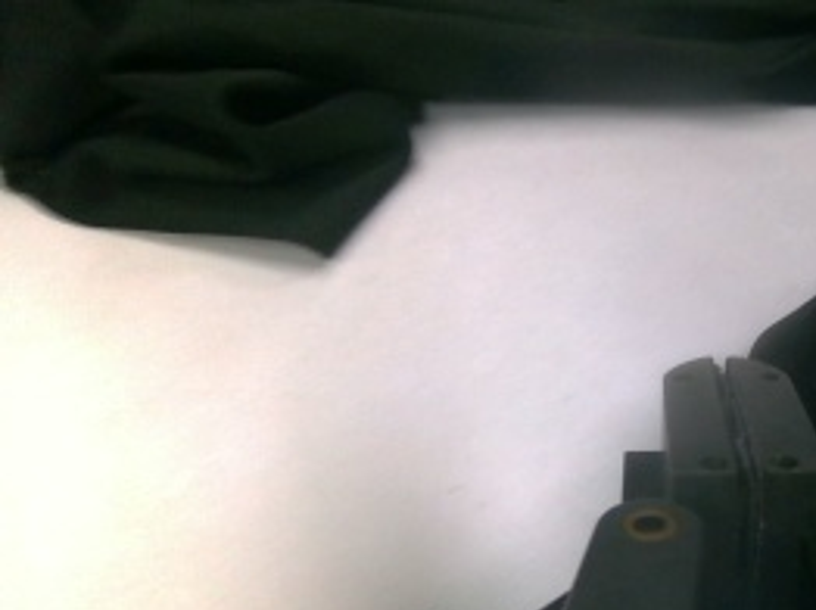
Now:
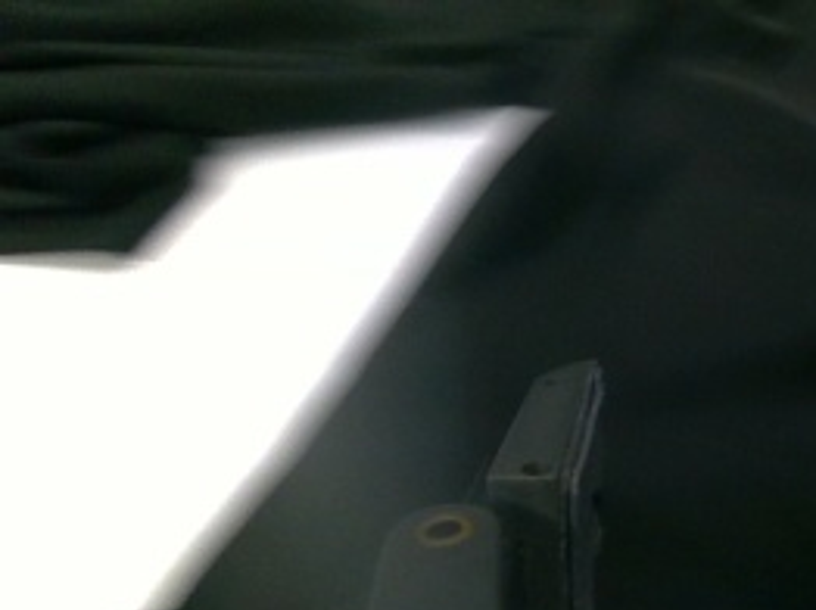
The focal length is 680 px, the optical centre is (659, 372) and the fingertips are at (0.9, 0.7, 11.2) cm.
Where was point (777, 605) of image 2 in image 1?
out of view
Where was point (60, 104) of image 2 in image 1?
[248, 46]
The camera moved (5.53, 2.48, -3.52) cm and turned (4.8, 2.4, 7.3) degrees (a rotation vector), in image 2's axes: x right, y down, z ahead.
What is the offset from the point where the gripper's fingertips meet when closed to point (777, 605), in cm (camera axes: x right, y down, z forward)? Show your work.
Match in image 1: out of view, so can't triangulate
Depth by eye ≈ 10.8 cm
Right of the camera = (x - centre x) × depth / focal length = (777 - 659) × 10.8 / 680 = 1.9 cm
Down from the camera = (y - centre y) × depth / focal length = (605 - 372) × 10.8 / 680 = 3.7 cm
Offset = (right, down, depth) - fingertips = (1.9, 3.7, 10.8) - (0.9, 0.7, 11.2) = (1.0, 3.0, -0.4) cm
Between the fingers? no
